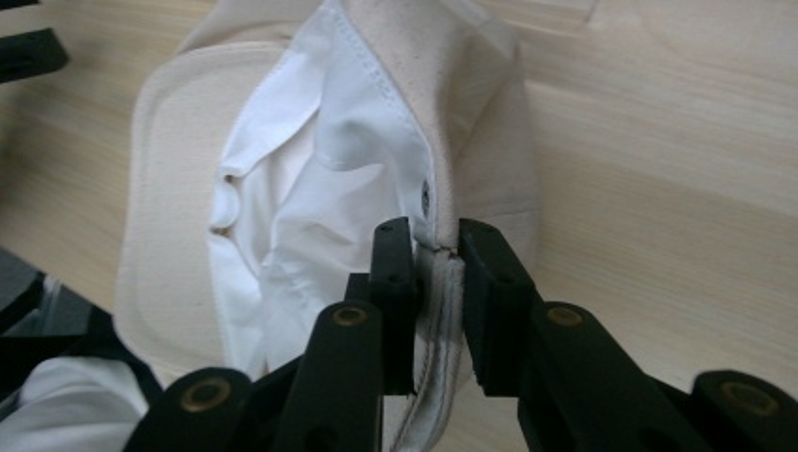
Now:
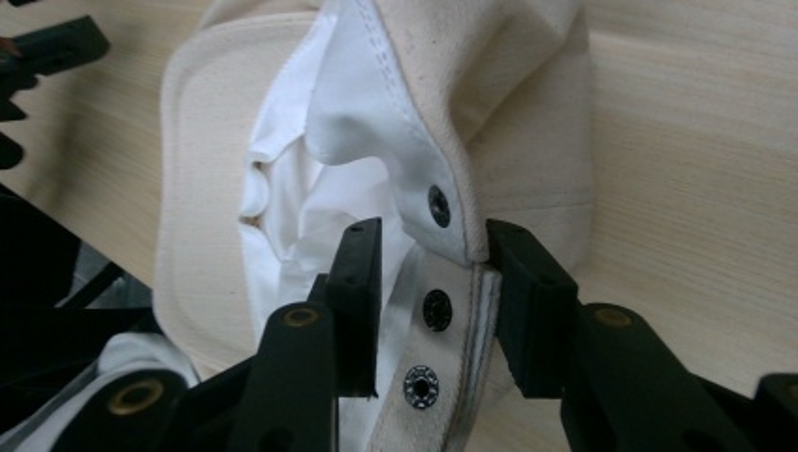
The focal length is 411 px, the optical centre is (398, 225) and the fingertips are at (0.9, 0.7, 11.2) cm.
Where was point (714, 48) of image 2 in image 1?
[606, 96]
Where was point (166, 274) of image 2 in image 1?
[129, 289]
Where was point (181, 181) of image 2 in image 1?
[149, 199]
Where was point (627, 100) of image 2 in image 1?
[545, 134]
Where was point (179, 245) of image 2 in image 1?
[144, 261]
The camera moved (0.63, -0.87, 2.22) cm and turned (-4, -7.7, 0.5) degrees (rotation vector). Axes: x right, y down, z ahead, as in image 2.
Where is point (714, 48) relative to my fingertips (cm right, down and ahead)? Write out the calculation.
Match in image 1: (606, 96)
Lens distortion: small
With the camera's turn undone = (606, 96) rotated by (4, 7.7, -0.5) degrees = (686, 49)
Disparity in x = 686 - 714 = -28 px
Pixels from centre = 686 - 398 = 288 px
Depth = (focal length * move right - pixels from centre * move ahead) / disparity = (411 * 0.63 - 288 * 2.22) / (-28) = (258.93 - 639.36) / (-28) = -380.43 / (-28) = 13.6 cm
Right of the camera = (x - centre x) * depth / focal length = (714 - 398) * 13.6 / 411 = 10.5 cm
Down from the camera = (y - centre y) * depth / focal length = (48 - 225) * 13.6 / 411 = -5.9 cm
Offset = (right, down, depth) - fingertips = (10.5, -5.9, 13.6) - (0.9, 0.7, 11.2) = (9.6, -6.6, 2.4) cm
Between the fingers? no
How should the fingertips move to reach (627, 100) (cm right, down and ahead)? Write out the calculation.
Match in image 1: (545, 134)
Lens distortion: small
With the camera's turn undone = (545, 134) rotated by (4, 7.7, -0.5) degrees = (613, 95)
Disparity in x = 613 - 627 = -14 px
Pixels from centre = 613 - 398 = 215 px
Depth = (focal length * move right - pixels from centre * move ahead) / disparity = (411 * 0.63 - 215 * 2.22) / (-14) = (258.93 - 477.3) / (-14) = -218.37 / (-14) = 15.6 cm
Right of the camera = (x - centre x) * depth / focal length = (627 - 398) * 15.6 / 411 = 8.7 cm
Down from the camera = (y - centre y) * depth / focal length = (100 - 225) * 15.6 / 411 = -4.7 cm
Offset = (right, down, depth) - fingertips = (8.7, -4.7, 15.6) - (0.9, 0.7, 11.2) = (7.8, -5.4, 4.4) cm
Between the fingers? no
